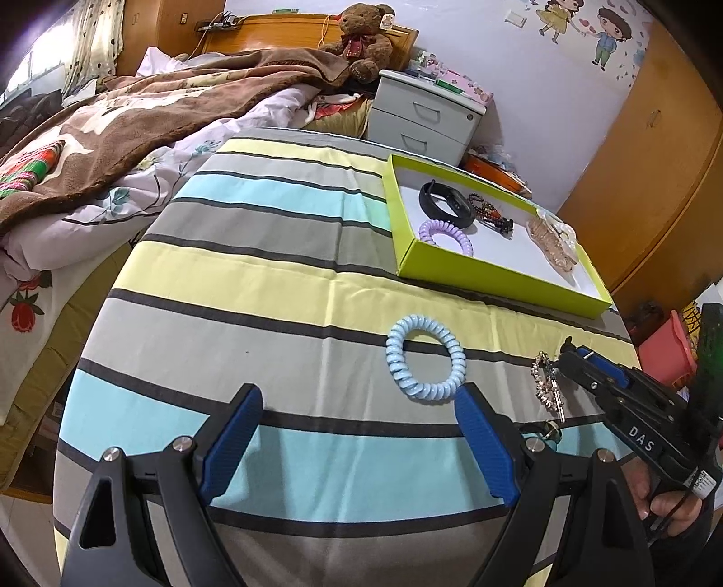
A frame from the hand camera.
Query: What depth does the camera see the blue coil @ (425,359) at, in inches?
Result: Around 6.3 inches.
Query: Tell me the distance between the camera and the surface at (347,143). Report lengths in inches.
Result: Around 12.7 inches.
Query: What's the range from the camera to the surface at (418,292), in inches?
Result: Around 7.5 inches.
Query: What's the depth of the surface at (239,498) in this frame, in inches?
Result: Around 3.7 inches.
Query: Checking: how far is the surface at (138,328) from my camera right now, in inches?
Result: Around 4.8 inches.
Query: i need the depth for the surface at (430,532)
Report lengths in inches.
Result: Around 4.0 inches.
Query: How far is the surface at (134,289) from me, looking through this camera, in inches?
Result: Around 5.3 inches.
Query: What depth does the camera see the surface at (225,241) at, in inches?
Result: Around 6.9 inches.
